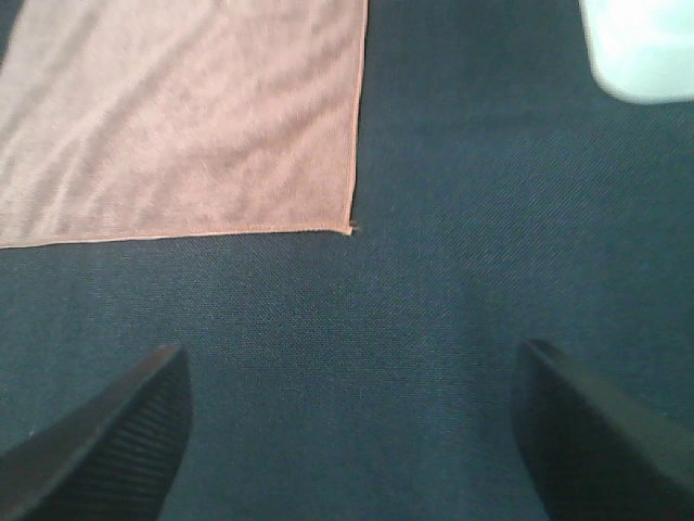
1. What is the lateral distance, with direction, from the gripper tips to the towel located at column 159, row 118? I need it in inches.
5.4 inches left.
2. How far in the gripper's pointing direction does the towel lie beyond the fingertips? I need it in inches.
12.8 inches.
3. In the eye-in-hand camera, how far vertically is the towel from the gripper's approach line? I need it in inches.
0.4 inches up.
